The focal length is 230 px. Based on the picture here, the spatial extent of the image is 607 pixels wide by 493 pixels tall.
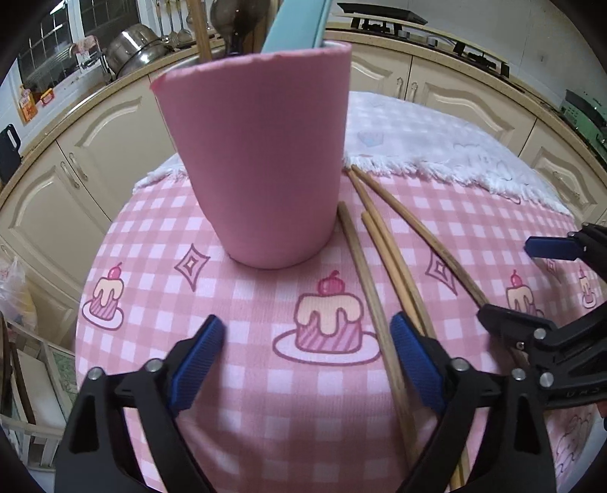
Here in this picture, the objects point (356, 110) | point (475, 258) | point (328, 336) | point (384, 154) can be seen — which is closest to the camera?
point (328, 336)

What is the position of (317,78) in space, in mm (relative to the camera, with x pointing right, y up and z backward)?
(4, 53, -56)

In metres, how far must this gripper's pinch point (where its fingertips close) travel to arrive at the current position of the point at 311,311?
0.012

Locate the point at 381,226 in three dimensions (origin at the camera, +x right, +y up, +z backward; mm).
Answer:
(49, 18, -145)

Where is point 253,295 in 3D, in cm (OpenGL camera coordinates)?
(-2.9, -2.3, -12.6)

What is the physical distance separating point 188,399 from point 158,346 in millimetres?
56

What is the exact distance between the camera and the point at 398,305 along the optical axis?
0.121 metres

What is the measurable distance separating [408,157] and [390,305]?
14.1cm

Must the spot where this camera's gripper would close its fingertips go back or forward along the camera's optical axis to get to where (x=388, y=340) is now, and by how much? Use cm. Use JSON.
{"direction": "back", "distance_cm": 2.1}

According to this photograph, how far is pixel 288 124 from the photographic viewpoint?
0.215 ft

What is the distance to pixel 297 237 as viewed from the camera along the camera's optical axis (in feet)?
0.382

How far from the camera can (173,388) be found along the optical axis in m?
0.062

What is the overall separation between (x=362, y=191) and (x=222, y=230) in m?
0.104

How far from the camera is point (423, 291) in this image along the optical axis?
12.4 cm

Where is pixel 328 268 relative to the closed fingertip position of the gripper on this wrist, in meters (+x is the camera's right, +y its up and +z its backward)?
(0.013, 0.026, -0.004)

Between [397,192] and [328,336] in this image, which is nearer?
[328,336]

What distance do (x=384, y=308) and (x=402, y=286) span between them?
17 mm

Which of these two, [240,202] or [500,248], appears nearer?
[240,202]

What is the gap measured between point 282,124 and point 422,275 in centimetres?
11.5

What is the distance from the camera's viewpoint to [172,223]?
15.6cm

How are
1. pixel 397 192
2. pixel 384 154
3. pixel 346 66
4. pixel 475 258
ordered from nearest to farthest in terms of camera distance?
pixel 346 66, pixel 475 258, pixel 397 192, pixel 384 154

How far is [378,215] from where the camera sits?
5.89 inches

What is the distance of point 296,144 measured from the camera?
7.3 cm

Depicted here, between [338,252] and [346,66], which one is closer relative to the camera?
[346,66]

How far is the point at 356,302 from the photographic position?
0.402 ft

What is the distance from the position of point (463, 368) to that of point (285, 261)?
102 millimetres

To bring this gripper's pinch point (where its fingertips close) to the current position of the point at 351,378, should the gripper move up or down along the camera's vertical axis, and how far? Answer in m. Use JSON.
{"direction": "down", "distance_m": 0.026}
